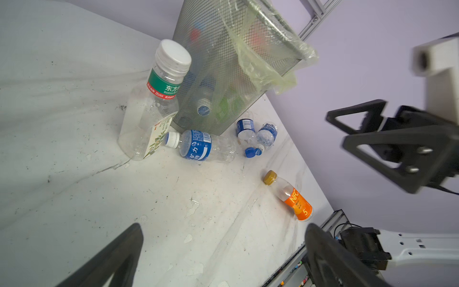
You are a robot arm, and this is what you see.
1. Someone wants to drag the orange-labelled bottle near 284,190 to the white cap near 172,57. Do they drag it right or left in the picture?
Left.
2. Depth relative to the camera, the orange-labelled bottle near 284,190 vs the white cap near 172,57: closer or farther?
Farther.
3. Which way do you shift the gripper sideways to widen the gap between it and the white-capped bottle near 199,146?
Right.
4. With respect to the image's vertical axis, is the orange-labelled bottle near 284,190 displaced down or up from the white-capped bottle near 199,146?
Down.
